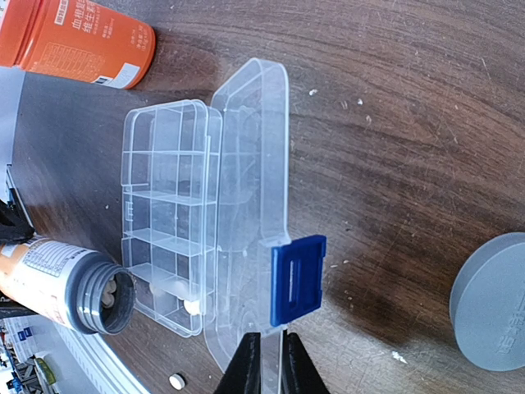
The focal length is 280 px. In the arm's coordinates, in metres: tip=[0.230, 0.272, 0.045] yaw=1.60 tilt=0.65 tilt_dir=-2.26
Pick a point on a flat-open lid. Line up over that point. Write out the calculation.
Flat-open lid: at (245, 163)
Spot straight below the gripper: (271, 344)
Error right in the image ≈ -0.025 m
Error up in the image ≈ 0.069 m
Image right, in the arm's axes = (cos(yaw), sin(yaw)) = (cos(1.60), sin(1.60)) = (-0.029, 1.000)
Image up, in the arm's axes = (-sin(yaw), cos(yaw)) = (-1.000, -0.029)
Move = error right × image right + error up × image up = -0.025 × (-0.029, 1.000) + 0.069 × (-1.000, -0.029) = (-0.068, -0.027) m
Goal = tip + move = (0.230, 0.272) + (-0.068, -0.027) = (0.162, 0.245) m
Length of the move = √((-0.068)² + (-0.027)²) = 0.073 m
Already lined up (within 0.02 m)? 0.073 ≥ 0.02, so no
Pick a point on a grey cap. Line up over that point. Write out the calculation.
Grey cap: at (492, 299)
Spot straight below the gripper: (271, 344)
Error right in the image ≈ 0.077 m
Error up in the image ≈ 0.019 m
Image right, in the arm's axes = (cos(yaw), sin(yaw)) = (cos(1.60), sin(1.60)) = (-0.029, 1.000)
Image up, in the arm's axes = (-sin(yaw), cos(yaw)) = (-1.000, -0.029)
Move = error right × image right + error up × image up = 0.077 × (-0.029, 1.000) + 0.019 × (-1.000, -0.029) = (-0.021, 0.076) m
Goal = tip + move = (0.230, 0.272) + (-0.021, 0.076) = (0.209, 0.348) m
Length of the move = √((-0.021)² + 0.076²) = 0.079 m
Already lined up (within 0.02 m)? 0.079 ≥ 0.02, so no
